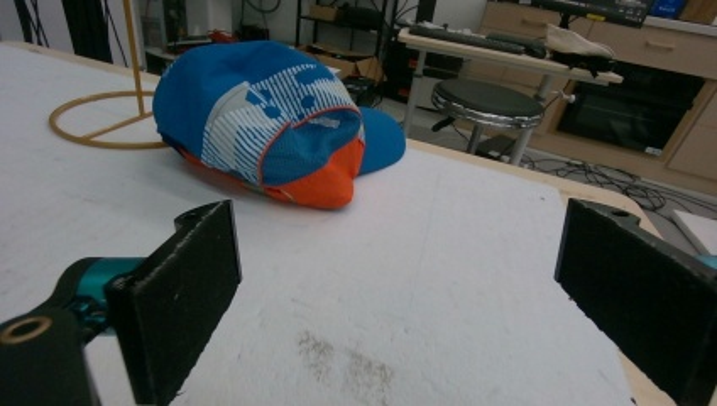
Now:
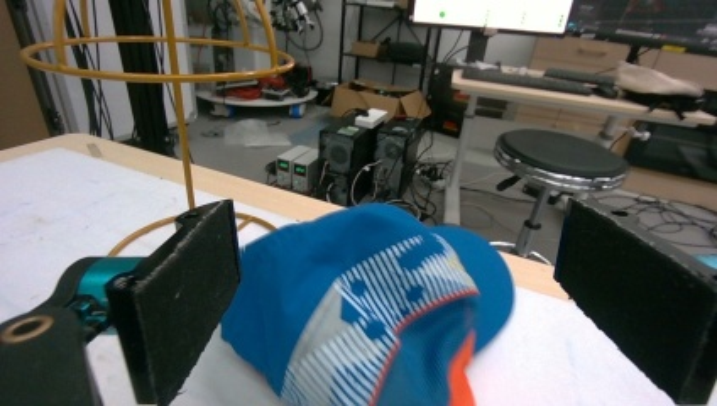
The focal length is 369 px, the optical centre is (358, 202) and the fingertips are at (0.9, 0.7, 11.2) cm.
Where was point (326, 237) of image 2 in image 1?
[239, 53]
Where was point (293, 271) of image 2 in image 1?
[211, 66]
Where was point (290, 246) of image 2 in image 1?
[209, 52]
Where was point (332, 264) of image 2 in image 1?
[243, 74]
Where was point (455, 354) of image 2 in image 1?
[339, 148]
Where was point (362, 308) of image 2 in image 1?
[264, 99]
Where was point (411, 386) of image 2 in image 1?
[297, 150]
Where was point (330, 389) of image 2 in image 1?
[234, 137]
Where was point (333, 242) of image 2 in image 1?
[245, 58]
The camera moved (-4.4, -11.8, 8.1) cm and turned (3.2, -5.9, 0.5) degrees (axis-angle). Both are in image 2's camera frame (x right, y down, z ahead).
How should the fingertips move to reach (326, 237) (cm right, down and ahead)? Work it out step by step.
Same point in image 1: (239, 53)
Lens distortion: small
With the camera's turn undone = (239, 53) rotated by (-3.2, 5.9, -0.5) degrees = (281, 81)
Shift in y = 81 − 237 = -156 px
Pixels from centre = 81 − 202 = -121 px
Depth = (focal length × move down − pixels from centre × move ahead) ÷ shift = (369 × (-11.8) − (-121) × 8.1) ÷ (-156) = (-4354.2 − (-980.1)) ÷ (-156) = -3374.1 ÷ (-156) = 21.6 cm
Right of the camera = (x − centre x) × depth ÷ focal length = (326 − 358) × 21.6 ÷ 369 = -1.9 cm
Down from the camera = (y − centre y) × depth ÷ focal length = (237 − 202) × 21.6 ÷ 369 = 2.0 cm
From the fingertips = (right, down, depth) − fingertips = (-1.9, 2.0, 21.6) − (0.9, 0.7, 11.2) = (-2.8, 1.3, 10.4) cm
Between the fingers? no
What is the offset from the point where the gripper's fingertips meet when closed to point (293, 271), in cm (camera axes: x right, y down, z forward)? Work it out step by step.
Same point in image 1: (211, 66)
Lens distortion: small
With the camera's turn undone = (211, 66) rotated by (-3.2, 5.9, -0.5) degrees = (255, 94)
Shift in y = 94 − 271 = -177 px
Pixels from centre = 94 − 202 = -108 px
Depth = (focal length × move down − pixels from centre × move ahead) ÷ shift = (369 × (-11.8) − (-108) × 8.1) ÷ (-177) = (-4354.2 − (-874.8)) ÷ (-177) = -3479.4 ÷ (-177) = 19.7 cm
Right of the camera = (x − centre x) × depth ÷ focal length = (293 − 358) × 19.7 ÷ 369 = -3.5 cm
Down from the camera = (y − centre y) × depth ÷ focal length = (271 − 202) × 19.7 ÷ 369 = 3.7 cm
From the fingertips = (right, down, depth) − fingertips = (-3.5, 3.7, 19.7) − (0.9, 0.7, 11.2) = (-4.4, 3.0, 8.5) cm
Between the fingers? no
